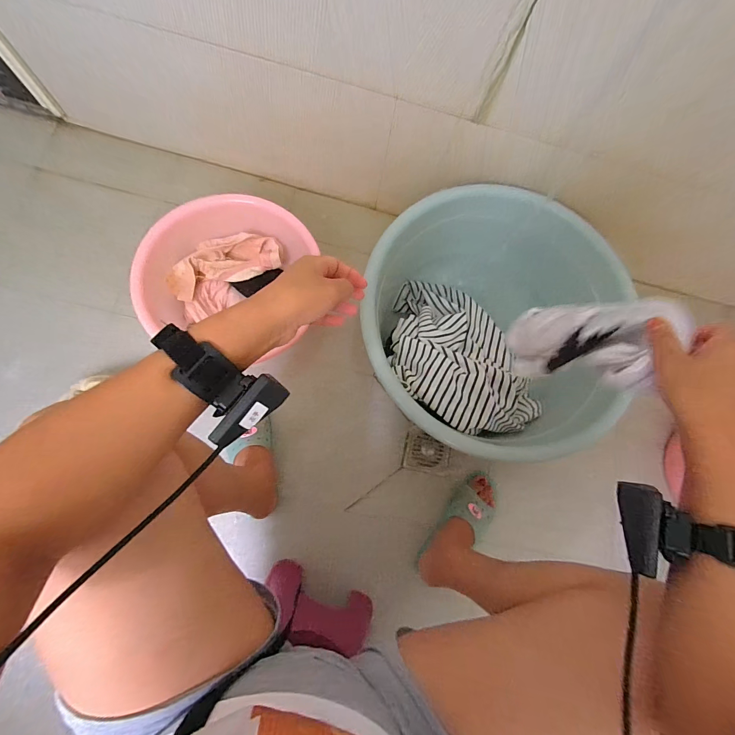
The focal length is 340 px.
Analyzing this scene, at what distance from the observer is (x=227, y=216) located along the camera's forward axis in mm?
768

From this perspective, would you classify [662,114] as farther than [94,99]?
No

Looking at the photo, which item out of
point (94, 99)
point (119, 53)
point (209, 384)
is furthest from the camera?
point (94, 99)

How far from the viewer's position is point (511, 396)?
635mm

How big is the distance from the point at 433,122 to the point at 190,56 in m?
0.467

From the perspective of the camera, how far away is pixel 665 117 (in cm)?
54.0

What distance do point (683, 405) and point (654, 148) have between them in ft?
1.846

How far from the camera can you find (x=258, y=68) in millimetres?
624

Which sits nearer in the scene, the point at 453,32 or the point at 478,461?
the point at 453,32

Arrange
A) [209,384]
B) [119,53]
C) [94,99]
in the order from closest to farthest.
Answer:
[209,384] < [119,53] < [94,99]

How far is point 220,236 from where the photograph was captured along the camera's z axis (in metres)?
0.789

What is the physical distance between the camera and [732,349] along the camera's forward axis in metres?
0.307

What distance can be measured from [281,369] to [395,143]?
532 mm

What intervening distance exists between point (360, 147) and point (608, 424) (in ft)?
2.415

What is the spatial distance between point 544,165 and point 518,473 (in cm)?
62.0

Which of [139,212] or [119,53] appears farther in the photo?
[139,212]

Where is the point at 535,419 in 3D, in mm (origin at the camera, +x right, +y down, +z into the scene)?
(352, 109, 712)

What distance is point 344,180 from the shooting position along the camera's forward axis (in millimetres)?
819

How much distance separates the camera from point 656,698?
0.259m

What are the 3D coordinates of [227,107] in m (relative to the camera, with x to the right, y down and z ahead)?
(-0.291, -0.540, 0.707)

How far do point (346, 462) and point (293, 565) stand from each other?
0.224 meters

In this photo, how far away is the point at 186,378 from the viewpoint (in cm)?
24.9

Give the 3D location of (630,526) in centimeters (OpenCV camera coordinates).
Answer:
(22.7, 13.7, 29.4)
